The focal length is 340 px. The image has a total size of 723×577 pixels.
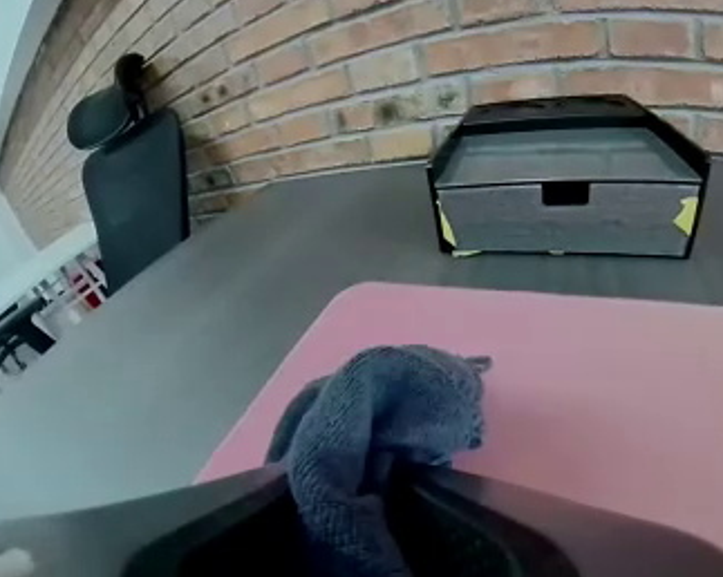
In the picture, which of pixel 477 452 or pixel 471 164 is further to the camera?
pixel 471 164

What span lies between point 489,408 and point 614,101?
384 mm

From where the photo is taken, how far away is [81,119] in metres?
0.662

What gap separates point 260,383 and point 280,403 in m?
0.029

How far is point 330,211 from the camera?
1.462 feet

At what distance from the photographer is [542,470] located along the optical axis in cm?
12.8

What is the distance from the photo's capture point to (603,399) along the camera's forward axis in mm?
144

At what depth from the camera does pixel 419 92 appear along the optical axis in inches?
18.09

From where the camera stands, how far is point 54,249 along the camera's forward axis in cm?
112.8

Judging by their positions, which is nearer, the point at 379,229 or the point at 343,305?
the point at 343,305

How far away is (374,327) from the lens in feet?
0.768

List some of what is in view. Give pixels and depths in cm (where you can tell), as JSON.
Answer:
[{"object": "small yellow sticker", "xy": [683, 215]}, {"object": "black box", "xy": [567, 182], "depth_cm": 21.1}, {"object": "cloth", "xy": [377, 430], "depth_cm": 10.1}]

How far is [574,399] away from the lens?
15.0 cm

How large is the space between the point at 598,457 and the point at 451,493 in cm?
9.6

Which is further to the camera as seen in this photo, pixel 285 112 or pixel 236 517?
pixel 285 112

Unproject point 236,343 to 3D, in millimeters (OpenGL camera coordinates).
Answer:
(-103, -45, -265)

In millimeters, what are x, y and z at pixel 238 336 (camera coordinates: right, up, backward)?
(-103, -40, -271)

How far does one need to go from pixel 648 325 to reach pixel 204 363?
0.312 m
